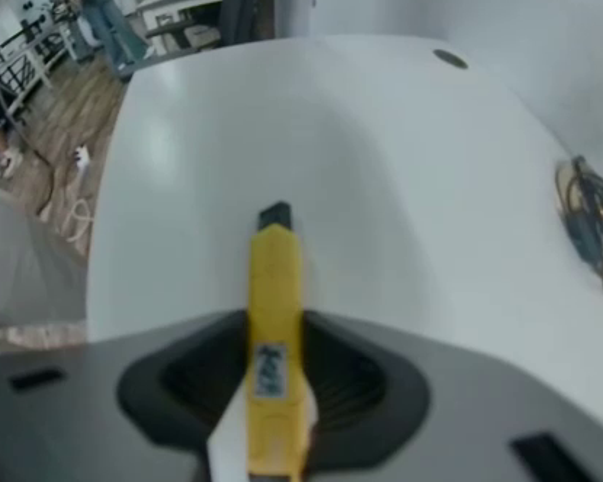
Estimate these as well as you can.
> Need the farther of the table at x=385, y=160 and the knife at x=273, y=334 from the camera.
table
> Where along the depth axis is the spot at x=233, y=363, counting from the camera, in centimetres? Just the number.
9.6
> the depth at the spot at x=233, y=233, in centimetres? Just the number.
13.8
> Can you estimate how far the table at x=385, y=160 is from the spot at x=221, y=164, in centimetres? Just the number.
13.4
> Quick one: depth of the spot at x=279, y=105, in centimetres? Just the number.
18.8
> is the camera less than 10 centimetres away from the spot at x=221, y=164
Nope.
